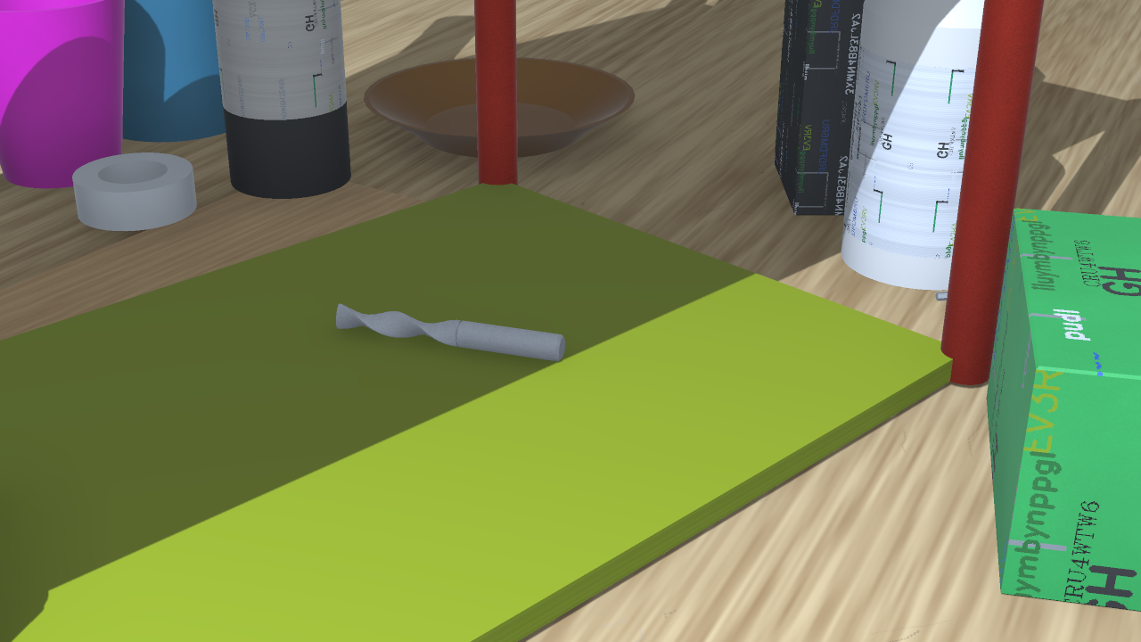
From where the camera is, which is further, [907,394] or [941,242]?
[941,242]

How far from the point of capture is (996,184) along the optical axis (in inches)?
20.44

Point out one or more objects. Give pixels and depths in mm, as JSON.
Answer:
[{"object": "plate", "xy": [538, 103], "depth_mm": 857}]

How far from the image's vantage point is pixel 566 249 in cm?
64.5

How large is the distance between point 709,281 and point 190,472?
0.235 metres

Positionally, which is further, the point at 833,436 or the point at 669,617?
the point at 833,436

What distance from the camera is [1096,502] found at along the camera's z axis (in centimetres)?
42.0

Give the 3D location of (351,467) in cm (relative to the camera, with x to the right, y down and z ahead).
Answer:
(-7.1, 4.7, 48.0)

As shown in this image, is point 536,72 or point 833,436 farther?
point 536,72

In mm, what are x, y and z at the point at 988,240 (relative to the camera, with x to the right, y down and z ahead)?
(148, -29, 528)

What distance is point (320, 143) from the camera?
71.9 cm

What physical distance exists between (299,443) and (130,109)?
37.4 centimetres

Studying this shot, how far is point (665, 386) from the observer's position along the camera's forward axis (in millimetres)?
532

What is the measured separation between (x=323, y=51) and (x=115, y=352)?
21.1cm

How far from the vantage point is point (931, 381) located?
54.6 centimetres

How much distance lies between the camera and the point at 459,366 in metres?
0.544

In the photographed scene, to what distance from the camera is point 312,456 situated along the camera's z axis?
48.7 centimetres

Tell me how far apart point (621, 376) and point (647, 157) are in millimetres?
273
